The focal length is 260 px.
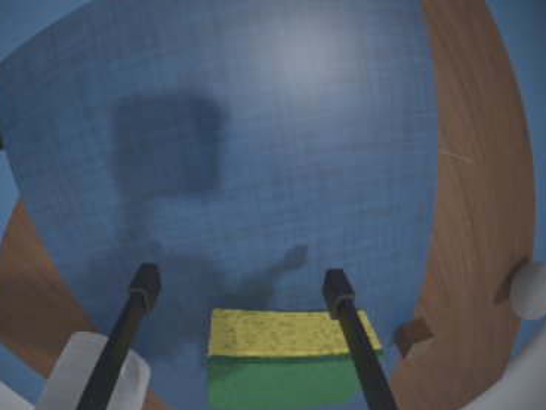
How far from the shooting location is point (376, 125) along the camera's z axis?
106 millimetres

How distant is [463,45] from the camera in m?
0.094

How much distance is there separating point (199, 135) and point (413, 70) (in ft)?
0.335

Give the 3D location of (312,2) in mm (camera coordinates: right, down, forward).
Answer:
(18, -82, 83)

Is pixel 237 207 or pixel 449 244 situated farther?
pixel 449 244

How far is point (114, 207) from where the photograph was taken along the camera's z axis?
10.8 cm

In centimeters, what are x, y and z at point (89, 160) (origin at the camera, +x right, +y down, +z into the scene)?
(-8.4, -2.0, 9.7)

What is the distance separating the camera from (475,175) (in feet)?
0.408

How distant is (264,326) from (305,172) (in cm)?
8.3

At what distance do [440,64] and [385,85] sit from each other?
1.49 inches

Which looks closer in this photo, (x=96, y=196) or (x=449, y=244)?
(x=96, y=196)

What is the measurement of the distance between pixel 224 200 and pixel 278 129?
39 mm

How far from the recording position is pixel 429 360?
0.209 meters

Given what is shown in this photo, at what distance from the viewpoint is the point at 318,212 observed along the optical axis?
120 millimetres

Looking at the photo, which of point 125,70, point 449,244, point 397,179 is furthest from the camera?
point 449,244

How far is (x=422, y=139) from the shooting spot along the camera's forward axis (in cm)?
11.1

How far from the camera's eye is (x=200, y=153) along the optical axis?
103mm
